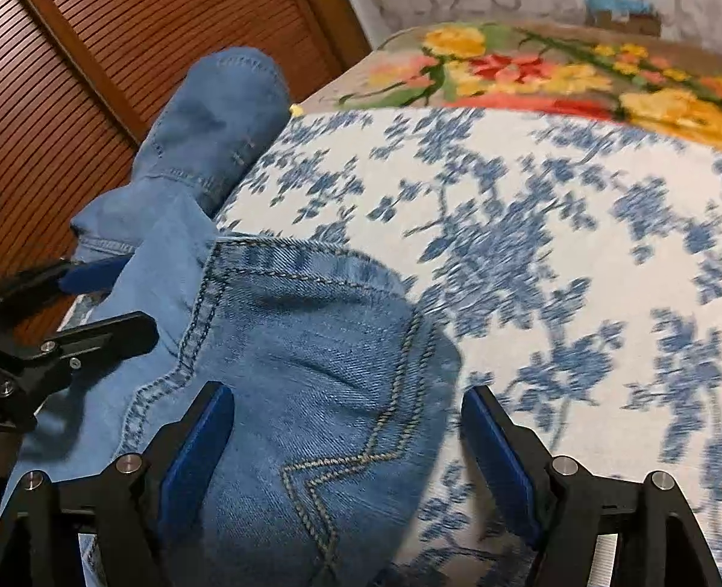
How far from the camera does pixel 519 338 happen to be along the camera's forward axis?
14.7 centimetres

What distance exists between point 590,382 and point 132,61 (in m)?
1.082

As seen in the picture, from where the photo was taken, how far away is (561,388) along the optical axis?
128mm

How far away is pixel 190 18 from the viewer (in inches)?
30.88

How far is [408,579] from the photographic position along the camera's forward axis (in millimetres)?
108

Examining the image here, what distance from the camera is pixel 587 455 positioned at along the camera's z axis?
4.30 inches

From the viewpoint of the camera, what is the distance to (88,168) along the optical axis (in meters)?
0.703

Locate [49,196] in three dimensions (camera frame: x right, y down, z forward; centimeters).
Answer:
(-71.8, -22.9, 63.3)

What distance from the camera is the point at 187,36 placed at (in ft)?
2.625

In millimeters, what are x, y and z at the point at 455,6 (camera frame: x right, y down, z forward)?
(458, -1335, 1350)

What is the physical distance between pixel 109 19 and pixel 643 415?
1.150 m

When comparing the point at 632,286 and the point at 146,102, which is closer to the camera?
the point at 632,286

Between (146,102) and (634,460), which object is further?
(146,102)

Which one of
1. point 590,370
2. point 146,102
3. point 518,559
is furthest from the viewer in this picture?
point 146,102

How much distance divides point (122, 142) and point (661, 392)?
1053 mm

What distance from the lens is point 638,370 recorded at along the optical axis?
116 millimetres

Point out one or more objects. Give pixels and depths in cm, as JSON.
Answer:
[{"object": "floral bedspread", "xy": [622, 274], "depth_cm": 14.5}]

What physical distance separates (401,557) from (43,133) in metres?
0.993
